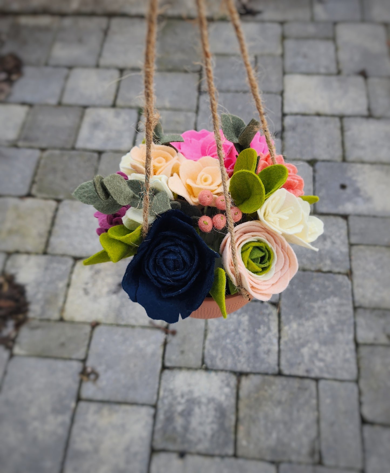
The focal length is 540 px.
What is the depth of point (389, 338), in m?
0.669
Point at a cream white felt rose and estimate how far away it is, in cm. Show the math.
Position in the image: (291, 218)
Endpoints: (266, 200), (316, 238)
Apparent span = √((316 - 266)² + (238 - 200)²) = 63 px
Physical span ≈ 4.8 cm
Depth = focal length · physical span / apparent span = 540 · 4.8 / 63 = 41.1 cm
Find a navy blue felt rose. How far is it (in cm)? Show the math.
Position in the image: (170, 269)
Endpoints: (159, 318), (182, 213)
Apparent span = √((182 - 159)² + (318 - 213)²) = 107 px
Physical span ≈ 7.9 cm
Depth = focal length · physical span / apparent span = 540 · 7.9 / 107 = 39.9 cm
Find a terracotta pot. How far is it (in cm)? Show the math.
Position in the image: (215, 310)
Endpoints: (189, 316), (248, 300)
Apparent span = √((248 - 189)² + (316 - 300)²) = 61 px
Physical span ≈ 5.1 cm
Depth = focal length · physical span / apparent span = 540 · 5.1 / 61 = 45.1 cm
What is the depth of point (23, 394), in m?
0.666
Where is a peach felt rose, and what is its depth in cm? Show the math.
Position in the image: (260, 259)
Endpoints: (234, 227), (284, 288)
Apparent span = √((284 - 234)² + (288 - 227)²) = 79 px
Physical span ≈ 6.1 cm
Depth = focal length · physical span / apparent span = 540 · 6.1 / 79 = 41.7 cm
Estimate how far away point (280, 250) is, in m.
0.417
